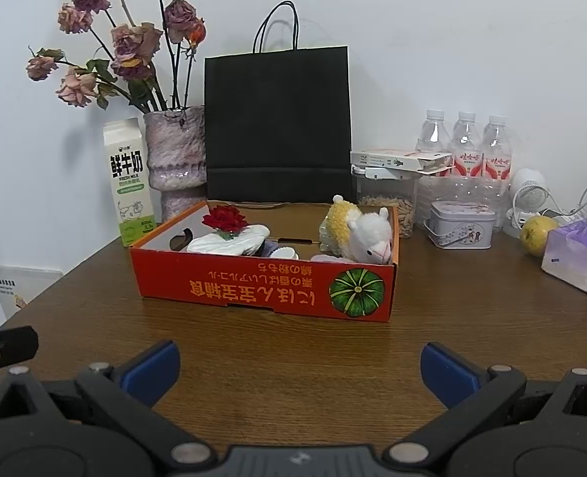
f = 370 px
Question: How far does the camera sit from point (537, 209)?
A. 338 millimeters
B. 601 millimeters
Answer: B

Question: What is the depth value of the plush alpaca seen at (368, 236)?
A. 219 millimeters
B. 113 millimeters
C. 427 millimeters
D. 832 millimeters
Answer: C

Question: Depth-wise, which is further back, point (414, 263) or point (45, 391)?
A. point (45, 391)
B. point (414, 263)
Answer: B

Question: Pick the farther one: point (190, 220) or point (583, 288).
A. point (190, 220)
B. point (583, 288)
Answer: A

Question: camera to point (132, 170) distance pls
A. 318 millimeters
B. 621 millimeters
Answer: B

Question: Checking: how far is point (559, 22) from my camera right now?
A. 506 millimeters
B. 286 millimeters
Answer: A

